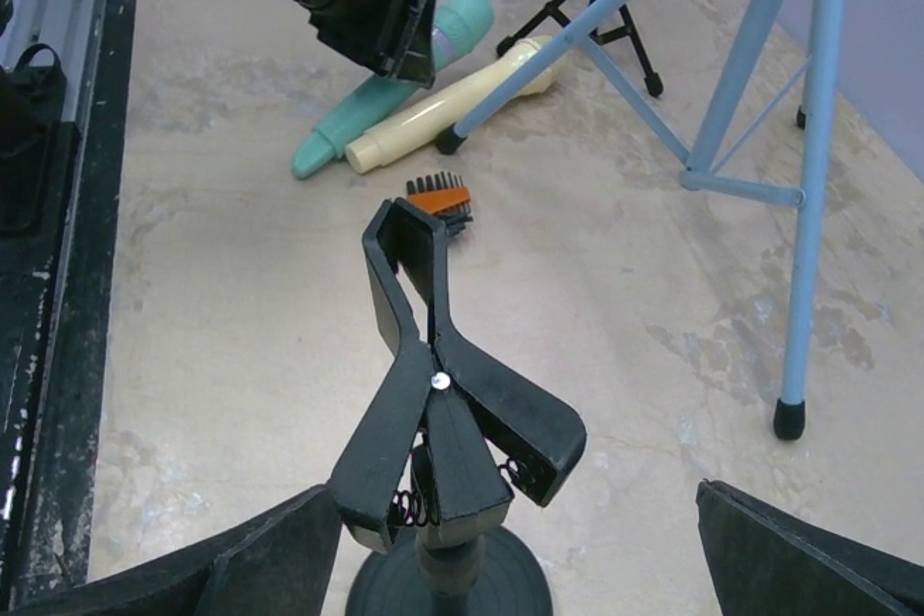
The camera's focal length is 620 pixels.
Q1. Is the light-blue tripod seen at (803, 197) left or right of the gripper, and by how much? A rough figure will do.
A1. Right: 17cm.

Q2. How much more must the gripper move forward for its fingers to be level with the light-blue tripod seen at (803, 197)? A rough figure will do.
A2. 24cm.

